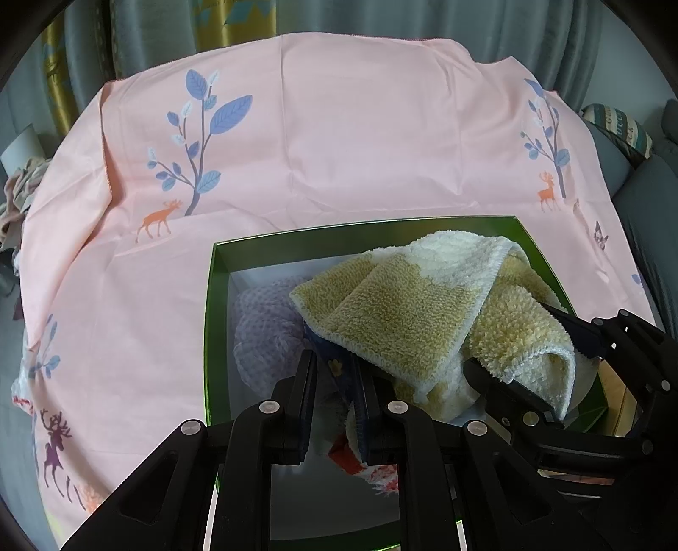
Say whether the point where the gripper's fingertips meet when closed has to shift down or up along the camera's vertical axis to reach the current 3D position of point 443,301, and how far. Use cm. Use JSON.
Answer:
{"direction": "up", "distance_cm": 2.9}

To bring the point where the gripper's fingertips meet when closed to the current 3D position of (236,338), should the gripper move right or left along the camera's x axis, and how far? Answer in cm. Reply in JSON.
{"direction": "left", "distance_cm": 6.3}

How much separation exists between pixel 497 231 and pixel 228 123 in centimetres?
33.8

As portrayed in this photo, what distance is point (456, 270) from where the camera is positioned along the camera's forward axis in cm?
11.9

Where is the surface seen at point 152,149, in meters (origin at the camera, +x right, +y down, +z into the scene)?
(-0.258, -0.195, 0.259)

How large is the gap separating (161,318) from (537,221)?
50.2 cm

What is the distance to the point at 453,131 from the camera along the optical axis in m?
0.304

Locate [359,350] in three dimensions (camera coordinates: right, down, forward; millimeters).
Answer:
(9, 23, 98)

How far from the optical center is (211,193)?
30.3 centimetres

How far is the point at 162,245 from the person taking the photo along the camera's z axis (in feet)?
0.816

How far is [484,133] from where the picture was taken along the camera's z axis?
308mm

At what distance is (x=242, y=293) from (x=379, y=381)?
0.127 metres

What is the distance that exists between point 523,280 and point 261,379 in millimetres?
160

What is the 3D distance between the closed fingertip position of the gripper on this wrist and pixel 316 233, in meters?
0.092

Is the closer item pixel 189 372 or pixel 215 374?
pixel 215 374

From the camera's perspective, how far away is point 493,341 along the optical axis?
91 mm

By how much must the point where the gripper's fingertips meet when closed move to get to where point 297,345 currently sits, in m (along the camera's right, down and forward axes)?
(-0.022, -0.002, 0.017)

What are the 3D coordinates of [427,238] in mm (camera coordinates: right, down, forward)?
(50, -28, 136)

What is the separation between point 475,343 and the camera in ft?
0.314

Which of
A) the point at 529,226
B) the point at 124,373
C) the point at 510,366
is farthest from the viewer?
the point at 529,226

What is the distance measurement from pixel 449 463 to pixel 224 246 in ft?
0.584

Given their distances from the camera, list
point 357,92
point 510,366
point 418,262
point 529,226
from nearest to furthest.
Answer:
point 510,366 < point 418,262 < point 357,92 < point 529,226

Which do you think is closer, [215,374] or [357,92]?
[215,374]

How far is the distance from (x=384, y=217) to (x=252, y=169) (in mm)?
182

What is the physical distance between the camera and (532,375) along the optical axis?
0.278ft

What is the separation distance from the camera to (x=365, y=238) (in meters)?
0.195

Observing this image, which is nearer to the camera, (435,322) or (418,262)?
(435,322)
